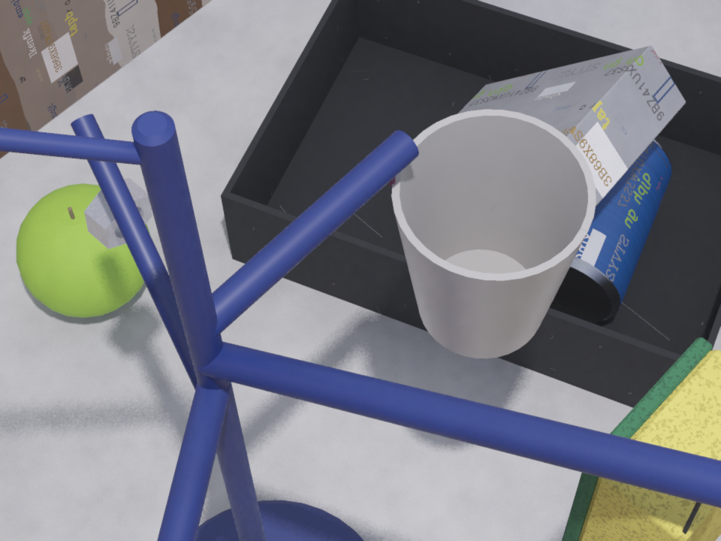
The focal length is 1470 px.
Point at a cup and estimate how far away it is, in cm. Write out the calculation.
Position in the image: (491, 224)
Opposite edges: (428, 330), (534, 117)
Span in the image = sqrt((534 - 428)**2 + (330 - 117)**2) = 238 px
Actual span ~ 10.3 cm
Depth = focal length * actual span / span in the image = 1470 * 10.3 / 238 = 63.6 cm
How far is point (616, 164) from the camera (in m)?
0.81
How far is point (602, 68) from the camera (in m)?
0.84
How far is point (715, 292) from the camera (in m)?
0.92
